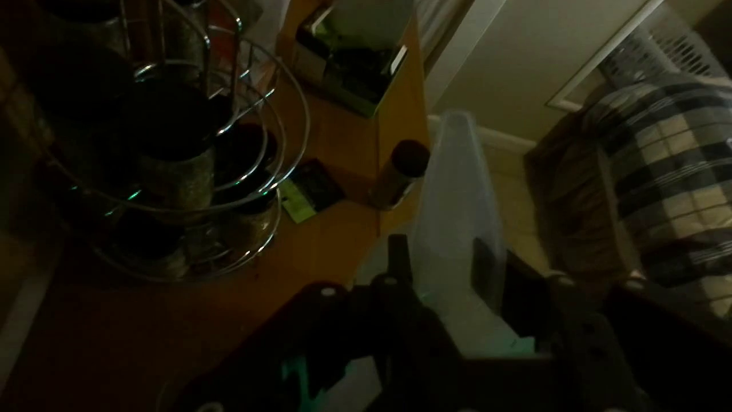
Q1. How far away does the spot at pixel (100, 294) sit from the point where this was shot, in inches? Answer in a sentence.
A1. The spot at pixel (100, 294) sits 15.0 inches from the camera.

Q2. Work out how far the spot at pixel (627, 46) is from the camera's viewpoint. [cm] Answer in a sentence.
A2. The distance from the camera to the spot at pixel (627, 46) is 204.9 centimetres.

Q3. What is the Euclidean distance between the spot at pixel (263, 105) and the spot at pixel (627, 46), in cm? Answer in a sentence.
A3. The distance separating the spot at pixel (263, 105) and the spot at pixel (627, 46) is roughly 214.8 centimetres.

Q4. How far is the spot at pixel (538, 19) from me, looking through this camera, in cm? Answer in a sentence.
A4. Along the camera's viewing axis, the spot at pixel (538, 19) is 156.6 centimetres out.

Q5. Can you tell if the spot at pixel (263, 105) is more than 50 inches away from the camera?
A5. No.

